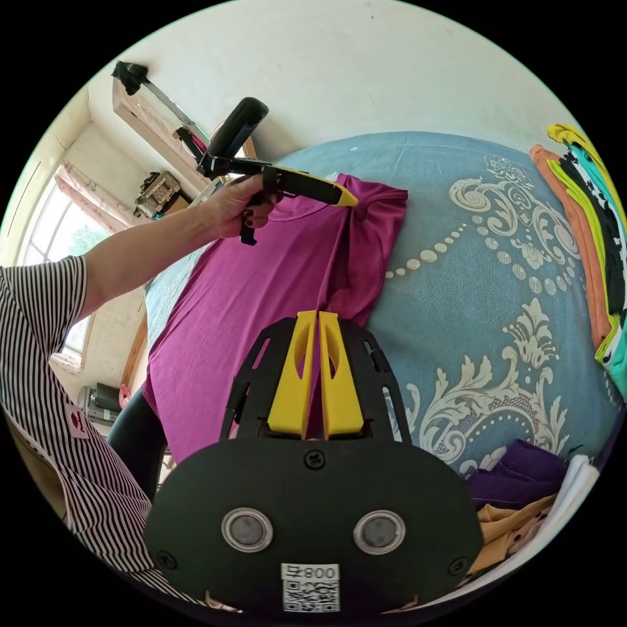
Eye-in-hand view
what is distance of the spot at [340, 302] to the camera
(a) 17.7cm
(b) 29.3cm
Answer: (a)
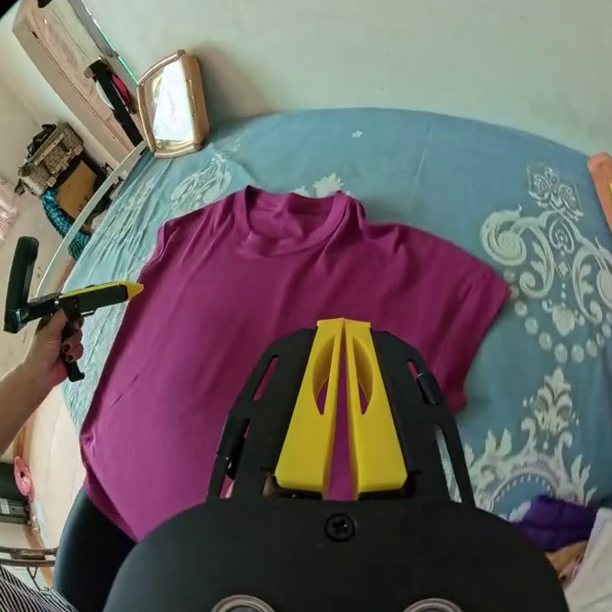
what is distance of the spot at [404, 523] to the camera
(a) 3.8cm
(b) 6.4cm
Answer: (a)
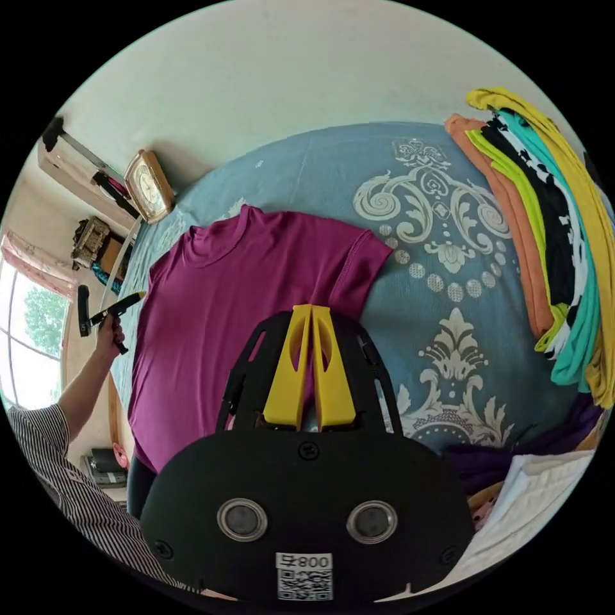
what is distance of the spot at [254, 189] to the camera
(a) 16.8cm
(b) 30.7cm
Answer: (b)
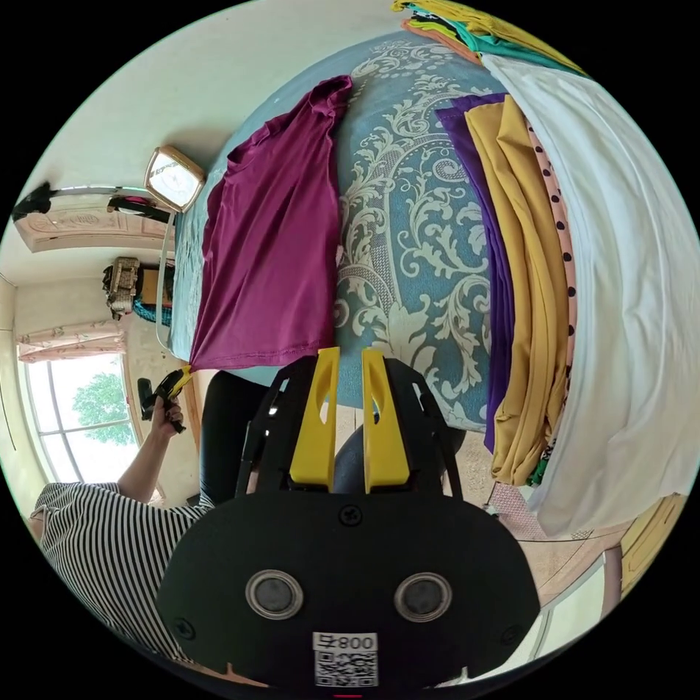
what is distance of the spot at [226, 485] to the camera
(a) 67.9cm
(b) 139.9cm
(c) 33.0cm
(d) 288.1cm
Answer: (c)
